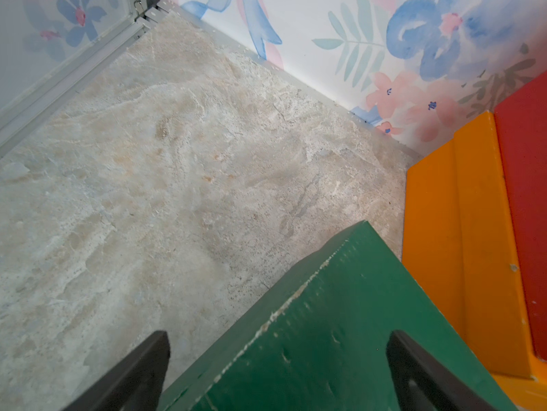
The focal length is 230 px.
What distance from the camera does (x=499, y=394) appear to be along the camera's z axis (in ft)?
0.414

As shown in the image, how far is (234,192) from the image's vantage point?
253 millimetres

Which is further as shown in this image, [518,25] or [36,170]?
[518,25]

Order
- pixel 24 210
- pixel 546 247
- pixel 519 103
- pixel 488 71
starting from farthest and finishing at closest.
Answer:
pixel 488 71 → pixel 519 103 → pixel 24 210 → pixel 546 247

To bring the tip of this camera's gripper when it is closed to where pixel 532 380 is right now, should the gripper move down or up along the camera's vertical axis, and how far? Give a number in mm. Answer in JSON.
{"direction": "down", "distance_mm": 48}

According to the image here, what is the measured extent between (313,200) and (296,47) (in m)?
0.221

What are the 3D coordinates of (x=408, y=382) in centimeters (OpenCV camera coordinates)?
(4.7, 5.8, 7.8)

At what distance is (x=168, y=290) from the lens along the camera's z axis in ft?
0.657

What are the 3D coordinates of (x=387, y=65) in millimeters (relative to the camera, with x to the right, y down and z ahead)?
(158, -181, 316)

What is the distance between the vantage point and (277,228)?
25.2cm

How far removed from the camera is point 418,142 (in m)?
0.386

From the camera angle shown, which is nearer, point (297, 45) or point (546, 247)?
point (546, 247)

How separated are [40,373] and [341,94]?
43.6 centimetres

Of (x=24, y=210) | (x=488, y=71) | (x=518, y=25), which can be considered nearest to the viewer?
(x=24, y=210)

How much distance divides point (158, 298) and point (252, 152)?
17.2cm

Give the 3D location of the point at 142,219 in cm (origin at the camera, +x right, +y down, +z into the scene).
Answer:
(-12.1, 1.2, 21.6)

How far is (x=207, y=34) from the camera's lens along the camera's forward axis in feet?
1.073

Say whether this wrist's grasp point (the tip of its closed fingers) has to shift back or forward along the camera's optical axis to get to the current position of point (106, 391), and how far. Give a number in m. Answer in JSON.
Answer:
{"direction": "back", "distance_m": 0.031}

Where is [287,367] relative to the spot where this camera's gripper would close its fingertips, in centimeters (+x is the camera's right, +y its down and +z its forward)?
(0.3, 1.2, 0.2)

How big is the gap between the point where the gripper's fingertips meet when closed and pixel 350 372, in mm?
39

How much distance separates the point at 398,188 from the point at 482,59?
0.171 meters

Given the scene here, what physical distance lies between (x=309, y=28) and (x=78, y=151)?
30.7 cm

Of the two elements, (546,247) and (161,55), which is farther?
(161,55)

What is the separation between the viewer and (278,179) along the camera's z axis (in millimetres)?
275

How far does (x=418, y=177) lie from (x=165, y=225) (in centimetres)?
32.3

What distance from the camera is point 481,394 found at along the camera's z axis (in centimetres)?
11.9

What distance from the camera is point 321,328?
4.21 inches
